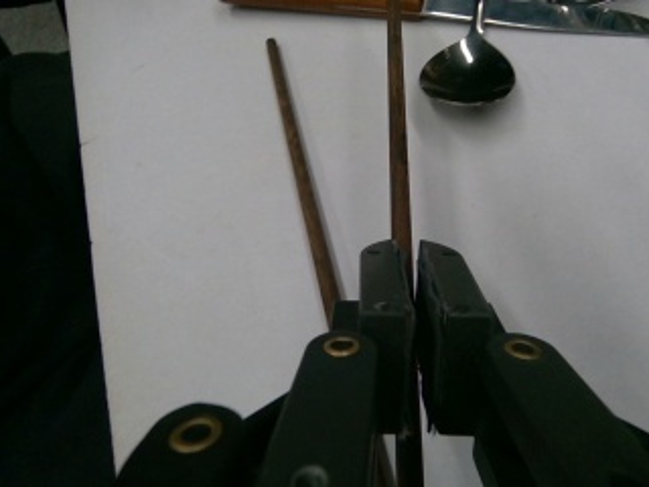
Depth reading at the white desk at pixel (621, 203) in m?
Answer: 0.139
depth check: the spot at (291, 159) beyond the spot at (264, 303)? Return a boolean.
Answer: true
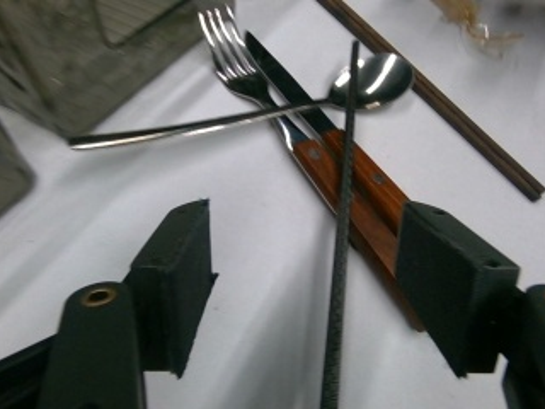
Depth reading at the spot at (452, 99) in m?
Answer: 0.223
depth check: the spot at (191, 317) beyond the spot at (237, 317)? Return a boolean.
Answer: false
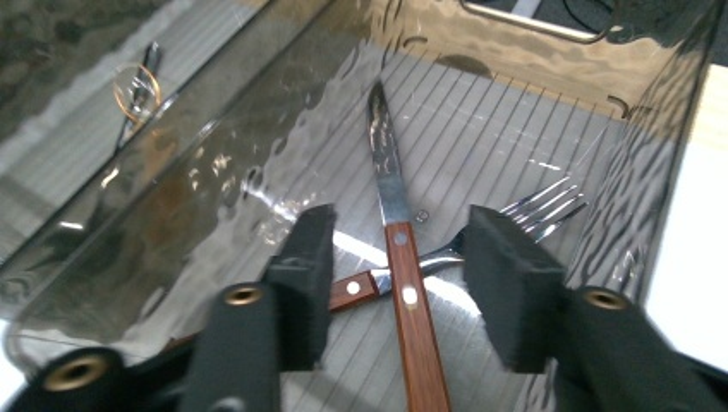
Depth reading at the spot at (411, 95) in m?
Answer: 0.238
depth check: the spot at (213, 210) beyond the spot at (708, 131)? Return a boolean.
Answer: false
